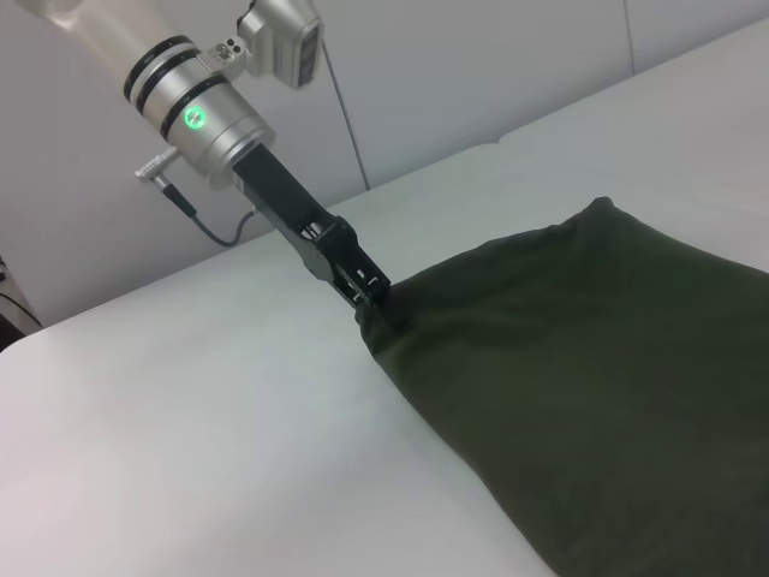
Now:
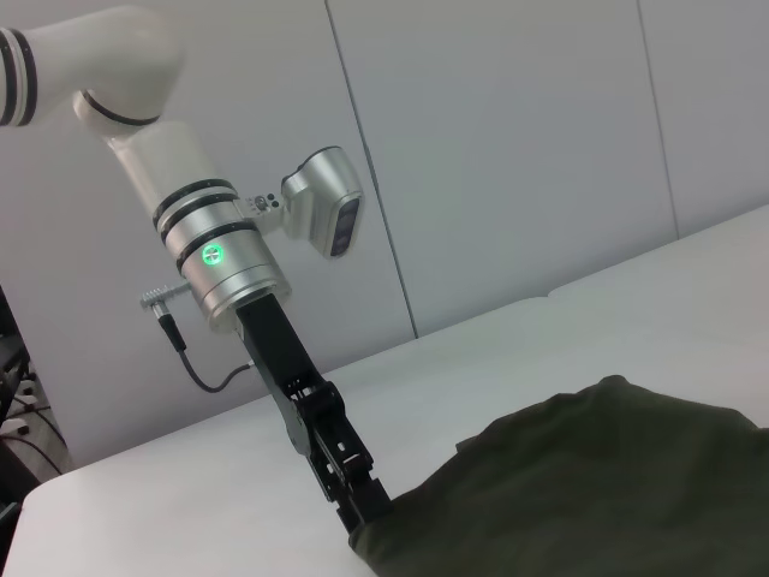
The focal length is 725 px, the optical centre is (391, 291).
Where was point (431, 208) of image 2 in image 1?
[379, 55]
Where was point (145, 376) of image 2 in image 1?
[102, 239]
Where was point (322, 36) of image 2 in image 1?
out of view
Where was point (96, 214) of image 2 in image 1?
[28, 76]
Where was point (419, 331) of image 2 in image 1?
[371, 182]
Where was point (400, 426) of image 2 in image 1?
hidden
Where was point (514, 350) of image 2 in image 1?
[461, 202]
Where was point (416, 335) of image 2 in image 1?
[368, 187]
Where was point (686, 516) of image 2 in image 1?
[592, 362]
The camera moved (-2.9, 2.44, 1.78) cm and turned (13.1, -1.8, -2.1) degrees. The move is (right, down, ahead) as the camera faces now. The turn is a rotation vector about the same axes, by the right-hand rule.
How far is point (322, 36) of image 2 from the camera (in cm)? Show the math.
Match in image 1: out of view, so can't triangulate
Depth by eye ~ 77.4 cm
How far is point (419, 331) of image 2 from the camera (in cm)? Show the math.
Match in image 1: (371, 182)
Lens distortion: small
Without the rotation = (371, 182) rotated by (-13.1, 1.8, 2.1) degrees = (395, 348)
Disparity in x = 395 - 419 = -24 px
Pixels from centre = 395 - 391 = 4 px
Depth = (focal length * move right - pixels from centre * move ahead) / disparity = (725 * (-2.9) - 4 * 1.78) / (-24) = (-2102.5 - 7.12) / (-24) = -2109.62 / (-24) = 87.9 cm
